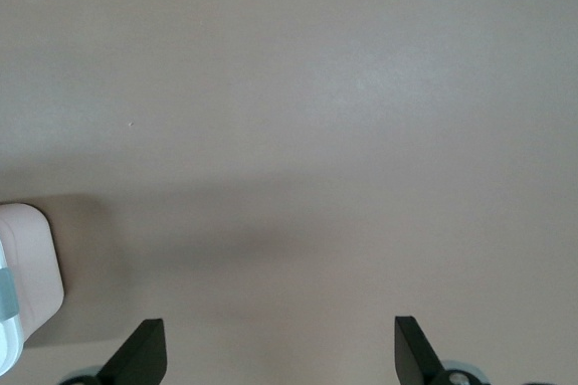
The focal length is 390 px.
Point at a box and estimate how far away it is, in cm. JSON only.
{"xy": [22, 262], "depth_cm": 53.5}
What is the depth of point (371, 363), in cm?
65.6
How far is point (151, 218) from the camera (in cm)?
62.9
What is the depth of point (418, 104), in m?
0.586
